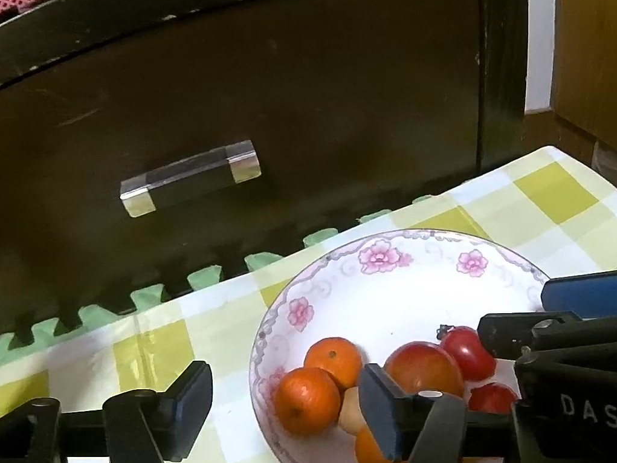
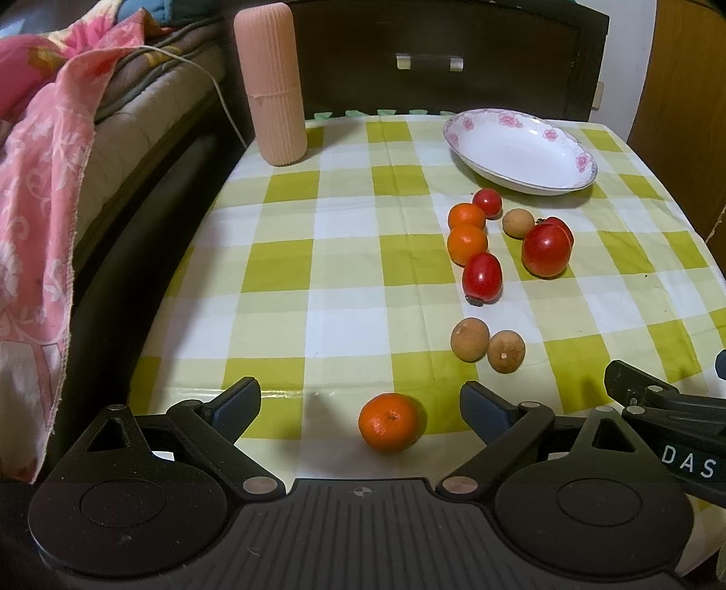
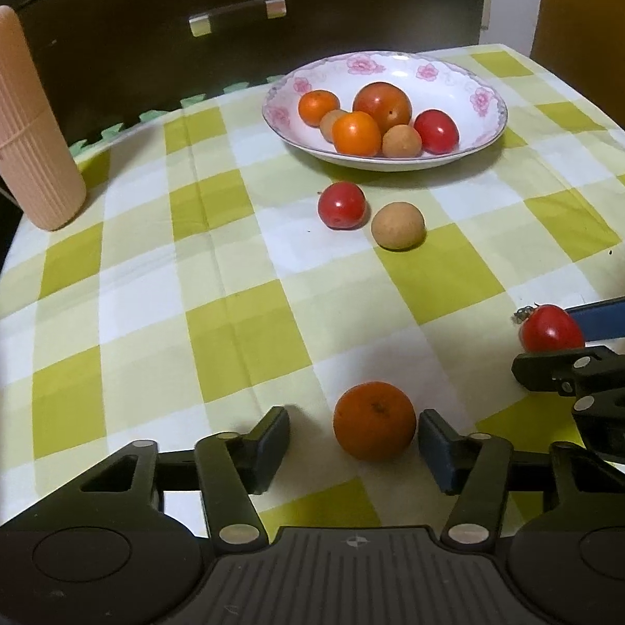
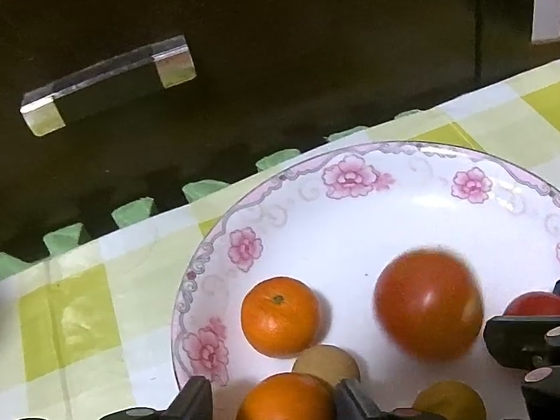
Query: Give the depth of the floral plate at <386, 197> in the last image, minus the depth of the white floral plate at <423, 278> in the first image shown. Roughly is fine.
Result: -40mm
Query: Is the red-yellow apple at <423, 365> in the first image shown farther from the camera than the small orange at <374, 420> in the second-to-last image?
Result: Yes
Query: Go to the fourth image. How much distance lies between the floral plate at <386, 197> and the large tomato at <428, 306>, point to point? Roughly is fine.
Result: 87mm
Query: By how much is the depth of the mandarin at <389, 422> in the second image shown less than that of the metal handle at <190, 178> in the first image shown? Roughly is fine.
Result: 108mm
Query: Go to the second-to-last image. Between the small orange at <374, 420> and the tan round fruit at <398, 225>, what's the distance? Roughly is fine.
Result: 113mm
